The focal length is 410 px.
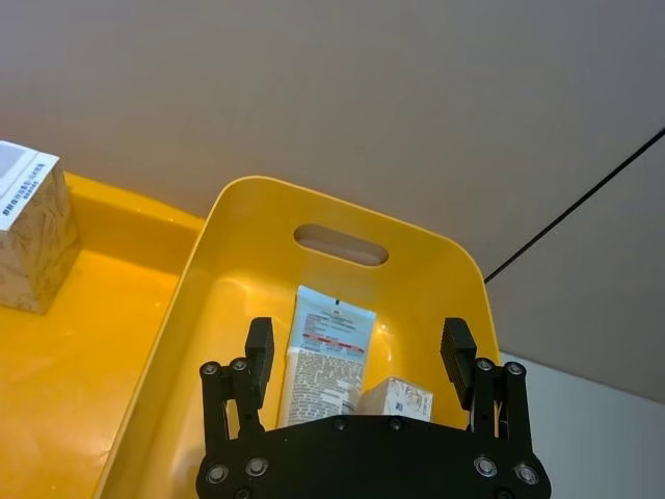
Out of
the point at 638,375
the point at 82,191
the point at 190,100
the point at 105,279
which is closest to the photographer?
the point at 190,100

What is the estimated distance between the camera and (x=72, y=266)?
311 mm

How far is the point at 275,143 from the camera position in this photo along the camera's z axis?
27.2 centimetres

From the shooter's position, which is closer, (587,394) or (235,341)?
(235,341)

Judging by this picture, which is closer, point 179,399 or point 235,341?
point 179,399

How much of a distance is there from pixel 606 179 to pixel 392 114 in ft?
0.471

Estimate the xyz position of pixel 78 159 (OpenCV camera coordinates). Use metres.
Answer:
(-0.193, -0.068, 0.304)

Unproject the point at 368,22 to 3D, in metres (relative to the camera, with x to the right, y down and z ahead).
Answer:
(0.017, -0.116, 0.207)

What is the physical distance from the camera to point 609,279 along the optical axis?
1.069ft

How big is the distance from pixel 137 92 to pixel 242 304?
18.2 centimetres

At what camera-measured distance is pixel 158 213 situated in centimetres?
29.1

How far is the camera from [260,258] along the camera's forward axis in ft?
1.133

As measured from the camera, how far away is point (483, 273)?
344mm

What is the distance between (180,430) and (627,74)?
1.119 feet

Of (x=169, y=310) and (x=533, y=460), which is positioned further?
(x=169, y=310)

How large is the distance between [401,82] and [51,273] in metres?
0.262

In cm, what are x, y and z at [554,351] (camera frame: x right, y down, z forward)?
(22.7, 10.6, 42.0)

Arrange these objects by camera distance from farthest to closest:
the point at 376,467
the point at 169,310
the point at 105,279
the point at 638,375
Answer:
the point at 638,375
the point at 105,279
the point at 169,310
the point at 376,467

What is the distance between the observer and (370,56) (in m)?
0.220

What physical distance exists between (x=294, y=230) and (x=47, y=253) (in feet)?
0.548

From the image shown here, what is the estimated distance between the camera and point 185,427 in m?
0.279

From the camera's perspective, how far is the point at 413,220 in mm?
310

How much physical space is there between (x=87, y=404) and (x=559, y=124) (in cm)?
34.3
